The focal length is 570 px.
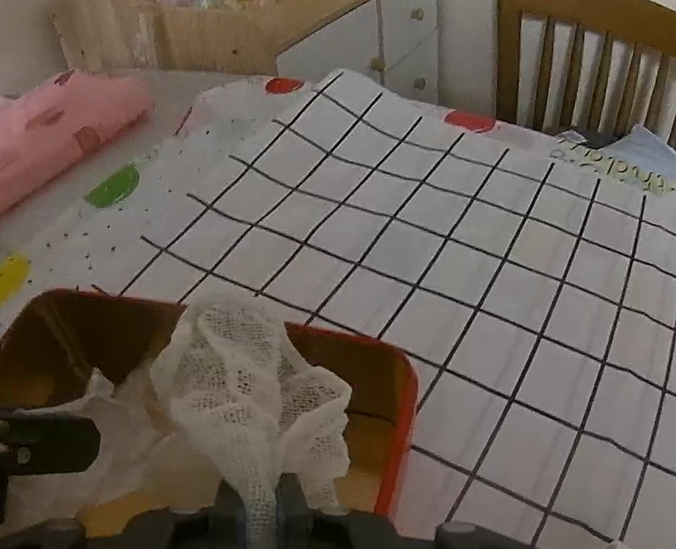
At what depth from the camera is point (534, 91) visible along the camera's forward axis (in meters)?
1.008

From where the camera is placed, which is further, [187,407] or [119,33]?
[119,33]

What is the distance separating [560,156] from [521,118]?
27.32 inches

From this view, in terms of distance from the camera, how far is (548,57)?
37.31 inches

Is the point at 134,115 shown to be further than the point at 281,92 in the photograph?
No

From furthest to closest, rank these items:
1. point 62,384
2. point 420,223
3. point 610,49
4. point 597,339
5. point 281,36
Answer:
1. point 610,49
2. point 281,36
3. point 420,223
4. point 597,339
5. point 62,384

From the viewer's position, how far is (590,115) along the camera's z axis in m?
0.951

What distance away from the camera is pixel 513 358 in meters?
0.284

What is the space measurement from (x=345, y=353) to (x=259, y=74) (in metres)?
0.436

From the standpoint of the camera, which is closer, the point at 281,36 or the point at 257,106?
the point at 257,106

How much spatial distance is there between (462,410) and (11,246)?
34.3 centimetres

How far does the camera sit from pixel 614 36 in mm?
849

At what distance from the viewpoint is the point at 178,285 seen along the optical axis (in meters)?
0.336

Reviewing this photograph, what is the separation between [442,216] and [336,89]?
0.516 ft

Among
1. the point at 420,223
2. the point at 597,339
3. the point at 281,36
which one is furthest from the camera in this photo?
the point at 281,36

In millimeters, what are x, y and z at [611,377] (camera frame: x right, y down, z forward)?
(146, 49, 271)

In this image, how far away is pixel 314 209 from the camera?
38.1cm

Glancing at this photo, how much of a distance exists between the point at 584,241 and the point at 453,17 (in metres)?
0.846

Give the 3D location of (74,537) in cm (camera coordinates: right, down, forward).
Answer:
(-4.0, 4.0, 7.3)

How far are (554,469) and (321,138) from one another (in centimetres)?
29.6

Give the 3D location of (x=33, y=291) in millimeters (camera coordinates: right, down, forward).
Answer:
(-204, 7, 344)

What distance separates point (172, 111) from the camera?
1.700 ft

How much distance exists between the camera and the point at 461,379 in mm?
276
